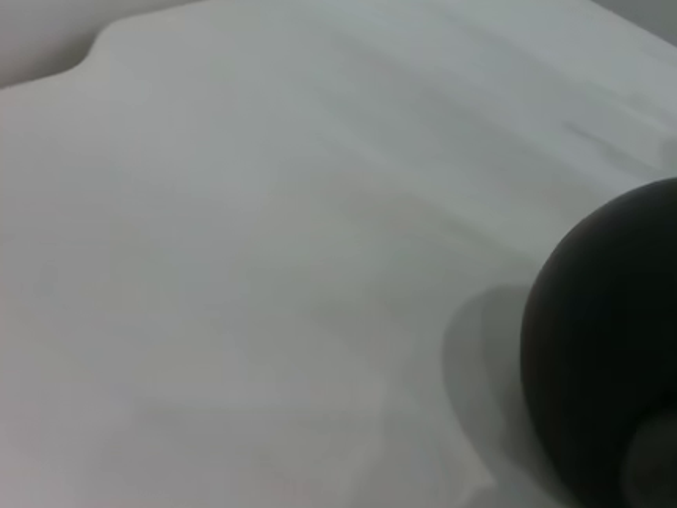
The real-world distance between the teapot at pixel (640, 351) and point (115, 217) is approximately 0.17 m.
A string stretched from point (615, 138) to point (621, 414) would measure 0.27 m.
The camera sees the teapot at pixel (640, 351) at a depth of 0.24 m.
